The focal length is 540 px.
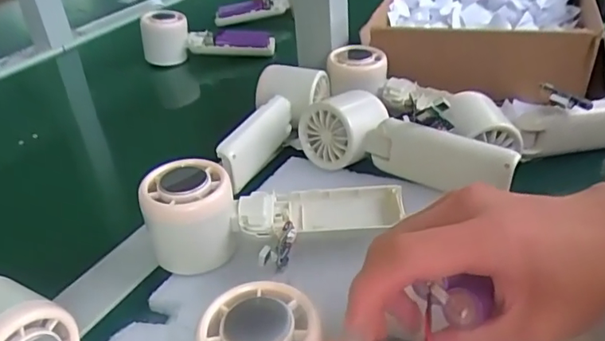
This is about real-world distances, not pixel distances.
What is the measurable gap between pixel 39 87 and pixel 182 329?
0.629 metres

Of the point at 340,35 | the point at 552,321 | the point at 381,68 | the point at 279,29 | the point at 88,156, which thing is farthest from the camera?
the point at 88,156

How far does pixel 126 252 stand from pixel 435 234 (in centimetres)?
24.0

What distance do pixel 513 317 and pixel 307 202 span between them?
0.171m

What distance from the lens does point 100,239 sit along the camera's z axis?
101.2 centimetres

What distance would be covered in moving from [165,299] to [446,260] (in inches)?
7.45

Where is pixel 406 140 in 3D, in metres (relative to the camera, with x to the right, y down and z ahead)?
(0.076, -0.022, 0.390)

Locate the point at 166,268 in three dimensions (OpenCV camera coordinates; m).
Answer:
(-0.087, 0.062, 0.343)

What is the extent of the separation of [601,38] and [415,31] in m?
0.156

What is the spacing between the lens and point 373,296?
0.203 metres

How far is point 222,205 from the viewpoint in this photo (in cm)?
33.2

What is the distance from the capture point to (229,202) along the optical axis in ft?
1.116

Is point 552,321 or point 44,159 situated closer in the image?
point 552,321

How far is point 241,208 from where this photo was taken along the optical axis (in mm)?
340

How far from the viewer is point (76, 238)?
3.258ft

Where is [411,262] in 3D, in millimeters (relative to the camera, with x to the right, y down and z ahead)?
(41, 34, 201)

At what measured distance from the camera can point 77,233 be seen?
98.9 centimetres

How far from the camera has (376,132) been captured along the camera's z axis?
0.402 m

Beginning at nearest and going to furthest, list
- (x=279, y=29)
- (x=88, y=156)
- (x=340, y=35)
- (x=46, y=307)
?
1. (x=46, y=307)
2. (x=340, y=35)
3. (x=279, y=29)
4. (x=88, y=156)

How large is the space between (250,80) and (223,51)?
57mm

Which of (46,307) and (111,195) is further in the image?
(111,195)

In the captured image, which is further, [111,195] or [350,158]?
[111,195]

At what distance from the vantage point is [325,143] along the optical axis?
42.0cm
